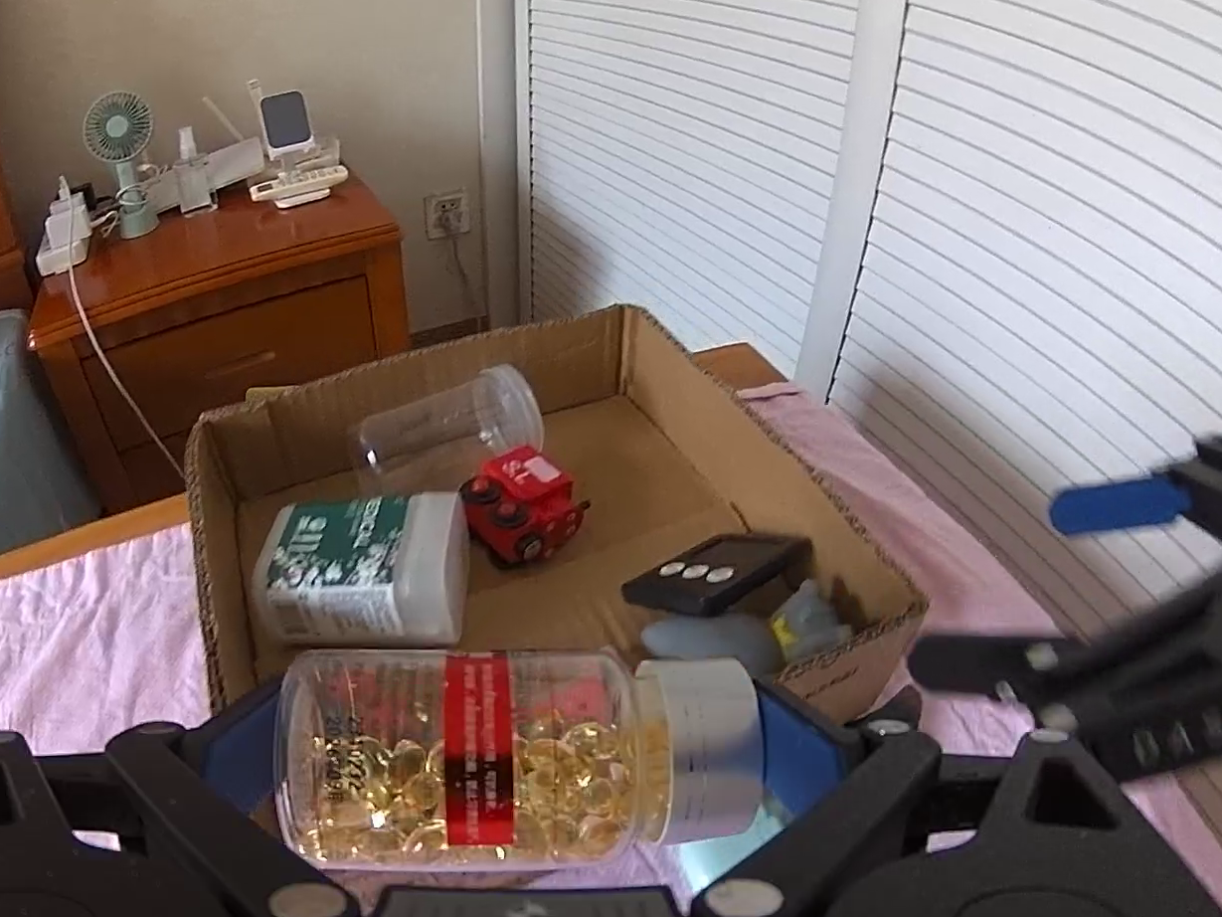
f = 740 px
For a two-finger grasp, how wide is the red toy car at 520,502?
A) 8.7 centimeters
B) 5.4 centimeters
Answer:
B) 5.4 centimeters
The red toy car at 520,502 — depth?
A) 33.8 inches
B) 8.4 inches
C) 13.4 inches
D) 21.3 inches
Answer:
C) 13.4 inches
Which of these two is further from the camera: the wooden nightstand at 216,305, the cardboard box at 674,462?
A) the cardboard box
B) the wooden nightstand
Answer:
B) the wooden nightstand
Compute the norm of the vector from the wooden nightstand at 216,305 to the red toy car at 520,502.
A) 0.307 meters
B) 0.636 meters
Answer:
B) 0.636 meters
